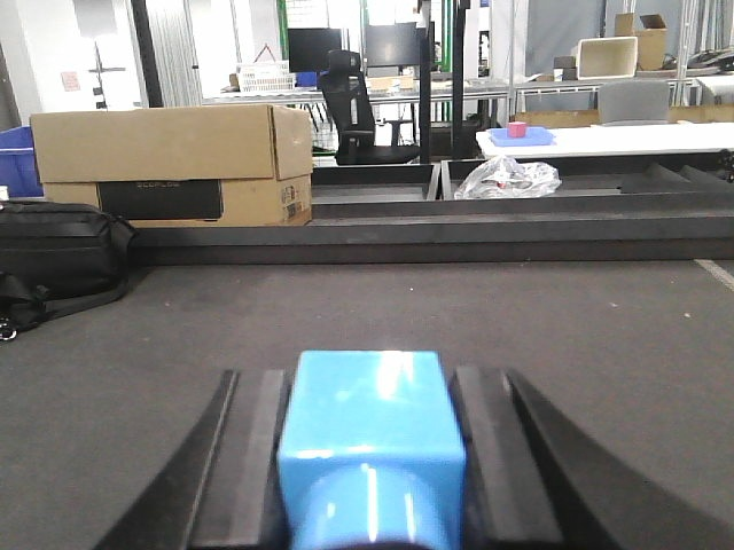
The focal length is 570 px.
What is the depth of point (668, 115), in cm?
294.3
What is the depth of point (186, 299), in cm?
93.6
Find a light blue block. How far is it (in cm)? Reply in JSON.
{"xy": [369, 425], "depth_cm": 9.1}
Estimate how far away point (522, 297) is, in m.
0.860
